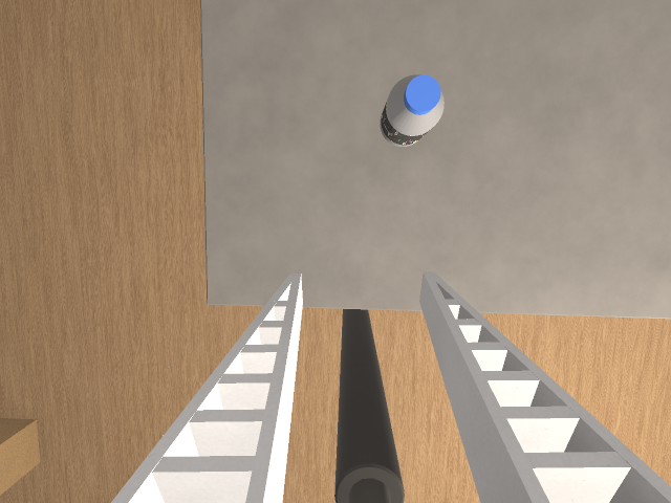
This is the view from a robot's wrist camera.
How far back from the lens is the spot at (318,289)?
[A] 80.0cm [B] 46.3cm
[B]
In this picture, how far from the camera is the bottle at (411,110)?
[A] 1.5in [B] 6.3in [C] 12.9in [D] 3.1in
[C]
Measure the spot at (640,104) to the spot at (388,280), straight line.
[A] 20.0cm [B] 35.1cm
[B]
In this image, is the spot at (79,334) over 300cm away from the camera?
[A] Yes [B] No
[B]
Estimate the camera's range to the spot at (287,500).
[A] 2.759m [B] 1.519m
[B]
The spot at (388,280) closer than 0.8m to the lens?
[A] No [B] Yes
[B]
